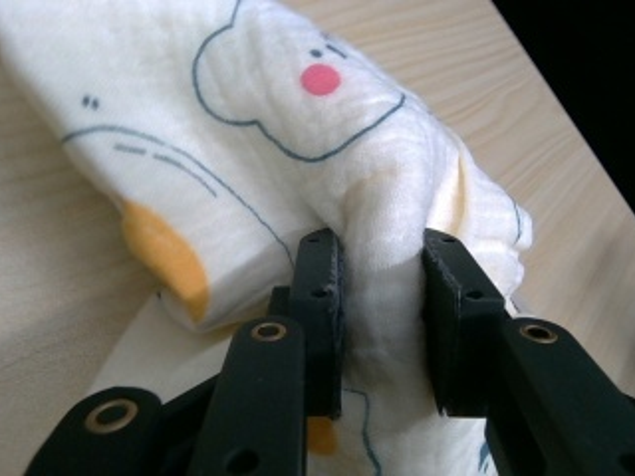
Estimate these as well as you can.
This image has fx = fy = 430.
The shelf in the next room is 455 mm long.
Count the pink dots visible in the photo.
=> There is one pink dot.
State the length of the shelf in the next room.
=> The shelf in the next room is 455 mm long.
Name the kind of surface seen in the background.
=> A light wood-grain surface.
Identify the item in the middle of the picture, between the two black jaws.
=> It is a white cloth with a printed pattern.
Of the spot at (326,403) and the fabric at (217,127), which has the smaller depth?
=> The spot at (326,403).
